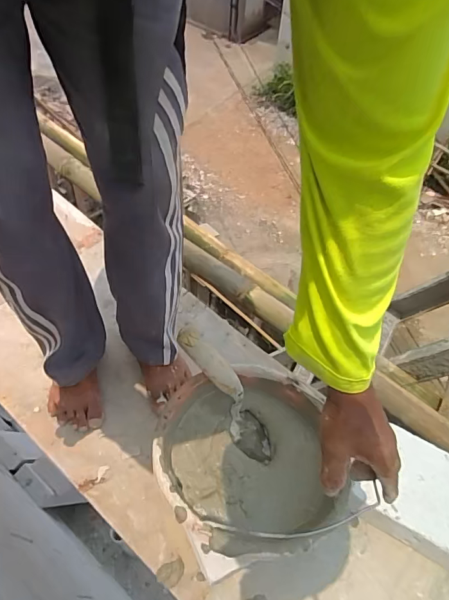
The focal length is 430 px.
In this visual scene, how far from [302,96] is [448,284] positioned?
108.7cm

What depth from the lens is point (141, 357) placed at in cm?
81.7

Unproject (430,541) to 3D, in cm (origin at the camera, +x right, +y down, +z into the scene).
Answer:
(30.8, 36.2, 62.3)

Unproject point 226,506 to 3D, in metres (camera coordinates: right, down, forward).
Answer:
(0.003, 0.261, 0.532)

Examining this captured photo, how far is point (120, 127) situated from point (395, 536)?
715 millimetres

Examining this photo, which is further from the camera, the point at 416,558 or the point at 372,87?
the point at 416,558

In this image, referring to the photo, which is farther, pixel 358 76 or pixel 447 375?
pixel 447 375

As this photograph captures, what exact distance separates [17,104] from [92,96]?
7.7 cm

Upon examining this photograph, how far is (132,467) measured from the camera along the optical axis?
2.412 ft

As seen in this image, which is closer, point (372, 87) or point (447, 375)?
point (372, 87)

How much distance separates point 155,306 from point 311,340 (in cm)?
33.0

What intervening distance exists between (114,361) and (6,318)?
0.255m

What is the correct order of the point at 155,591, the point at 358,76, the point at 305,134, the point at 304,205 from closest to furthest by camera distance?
the point at 358,76 → the point at 305,134 → the point at 304,205 → the point at 155,591

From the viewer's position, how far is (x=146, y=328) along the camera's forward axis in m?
0.706

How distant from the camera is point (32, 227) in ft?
1.617

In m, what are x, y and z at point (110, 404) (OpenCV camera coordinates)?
(-0.216, 0.198, 0.809)

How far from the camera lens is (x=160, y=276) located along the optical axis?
24.61 inches

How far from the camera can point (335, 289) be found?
338 millimetres

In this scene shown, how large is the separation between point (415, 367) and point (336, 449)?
2.423ft

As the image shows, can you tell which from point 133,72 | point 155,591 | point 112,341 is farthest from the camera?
point 155,591

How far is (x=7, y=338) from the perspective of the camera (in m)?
0.878

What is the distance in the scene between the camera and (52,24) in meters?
0.449

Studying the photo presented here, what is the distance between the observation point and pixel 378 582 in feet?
2.117
